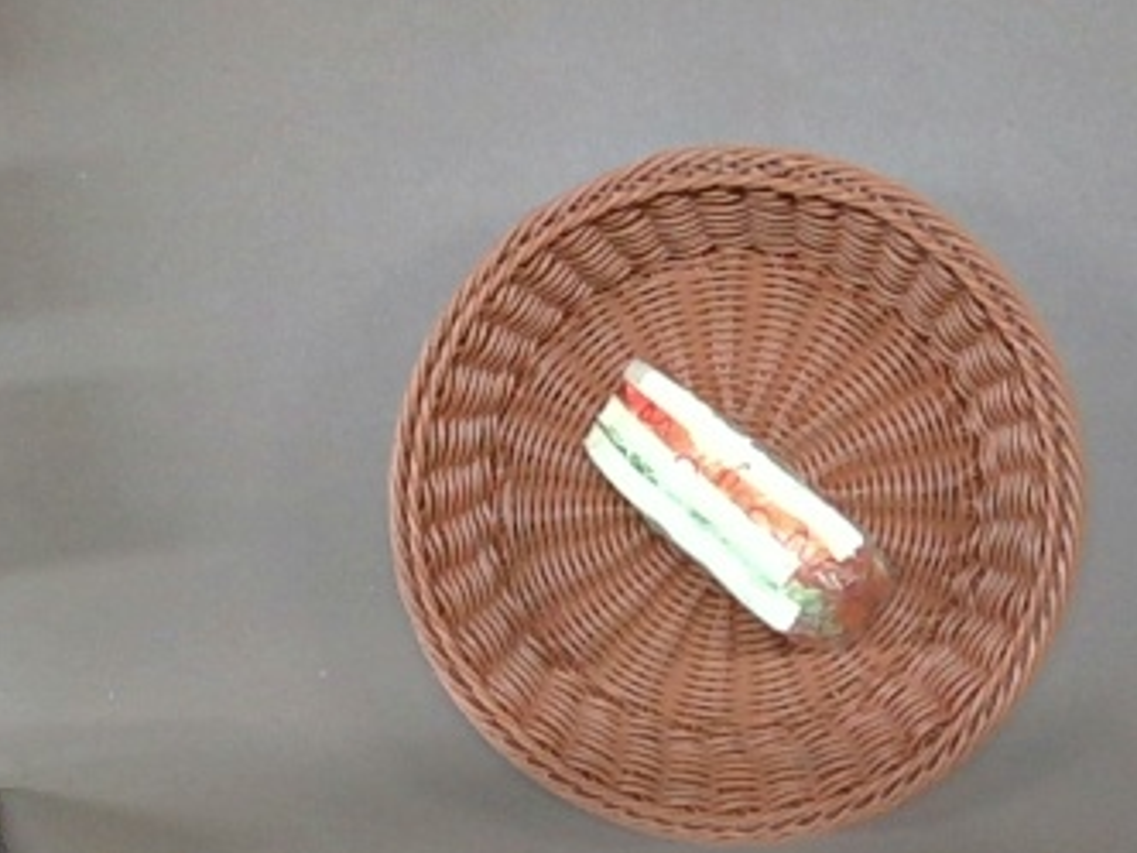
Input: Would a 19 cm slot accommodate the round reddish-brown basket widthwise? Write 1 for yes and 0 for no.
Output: 0
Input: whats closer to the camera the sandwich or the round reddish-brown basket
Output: The sandwich is in front.
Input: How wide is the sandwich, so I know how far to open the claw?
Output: Maybe 5.0 cm.
